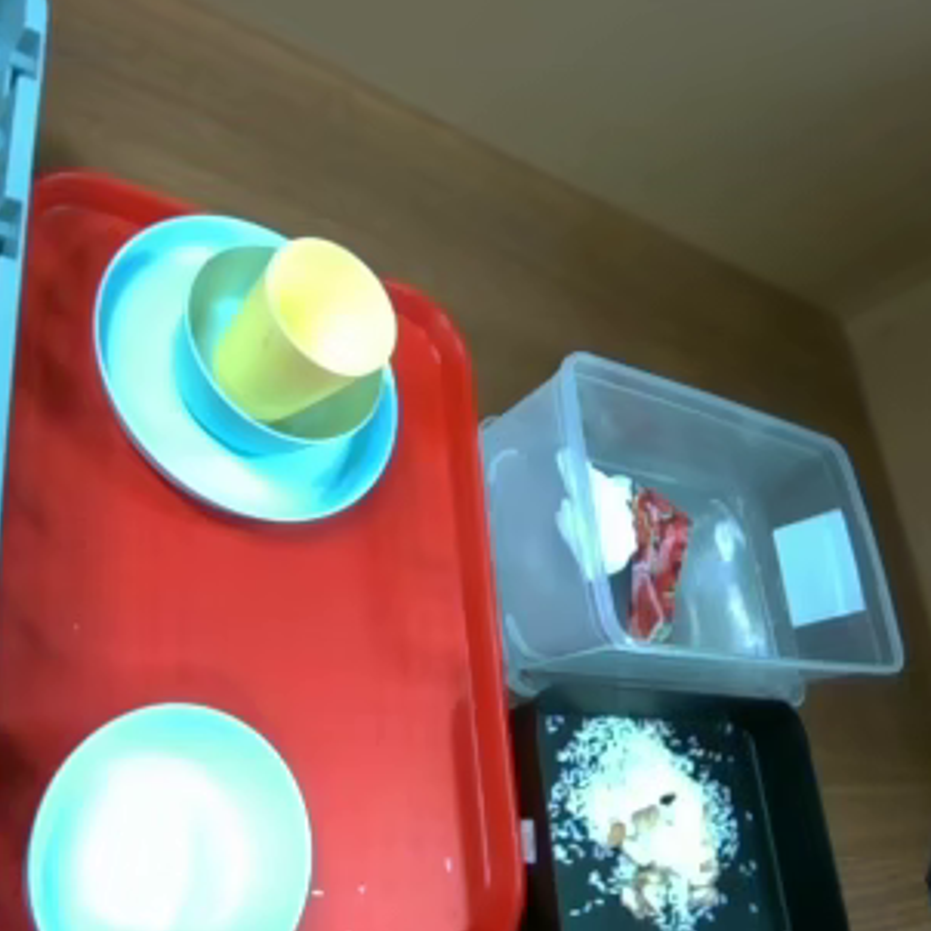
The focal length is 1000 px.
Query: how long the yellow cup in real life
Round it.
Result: About 0.09 m.
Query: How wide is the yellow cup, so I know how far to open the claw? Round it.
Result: 0.07 m or so.
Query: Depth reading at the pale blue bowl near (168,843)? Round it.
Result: Depth: 0.43 m.
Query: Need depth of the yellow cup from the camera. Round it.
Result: Looks like 0.48 m.
